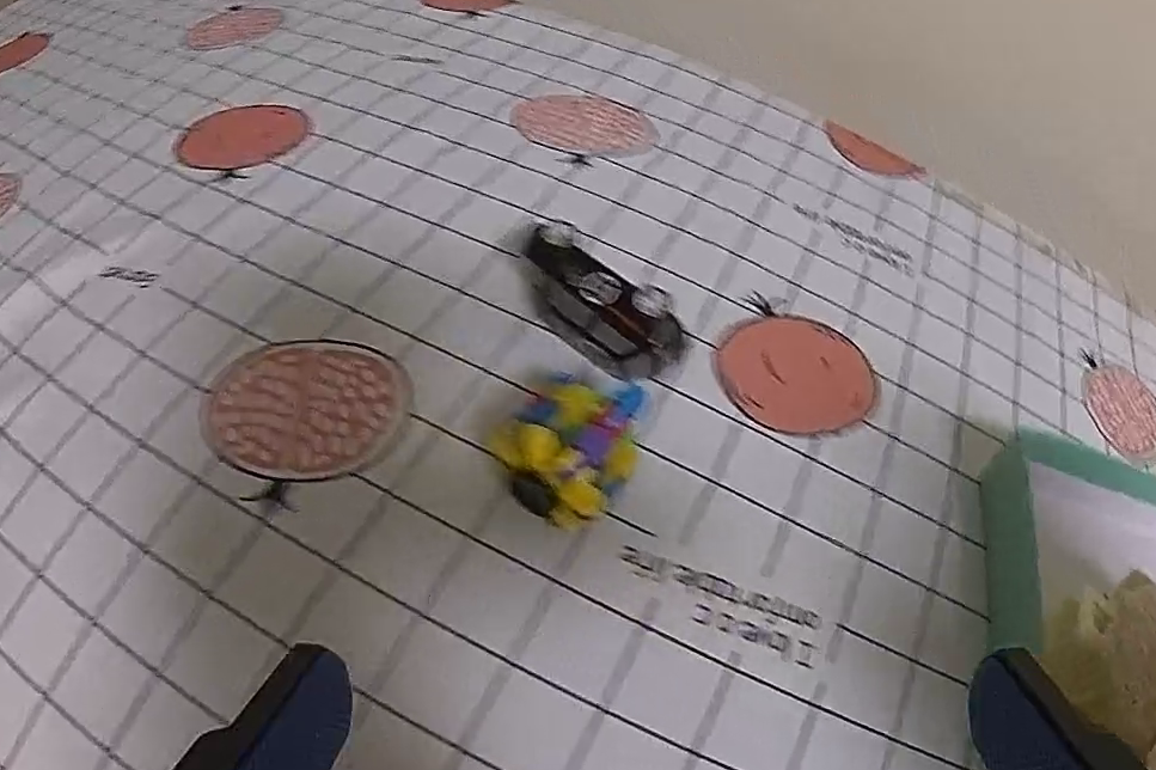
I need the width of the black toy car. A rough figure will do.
3 cm

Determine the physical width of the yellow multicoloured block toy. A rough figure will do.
4 cm

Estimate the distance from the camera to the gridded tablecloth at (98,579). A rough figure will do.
18 cm

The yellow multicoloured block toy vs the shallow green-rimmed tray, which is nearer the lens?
the yellow multicoloured block toy

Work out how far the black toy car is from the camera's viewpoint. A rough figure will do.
25 cm

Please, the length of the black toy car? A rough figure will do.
7 cm

